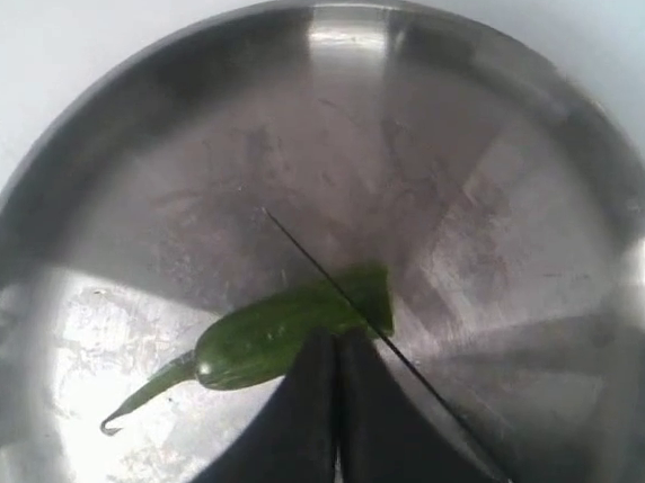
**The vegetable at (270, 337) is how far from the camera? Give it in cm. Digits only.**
18.7

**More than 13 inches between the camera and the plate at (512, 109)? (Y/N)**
N

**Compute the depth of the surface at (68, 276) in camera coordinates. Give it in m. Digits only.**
0.201

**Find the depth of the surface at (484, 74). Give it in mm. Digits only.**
208

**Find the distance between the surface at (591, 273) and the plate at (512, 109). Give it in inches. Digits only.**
2.7

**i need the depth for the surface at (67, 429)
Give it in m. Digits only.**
0.205

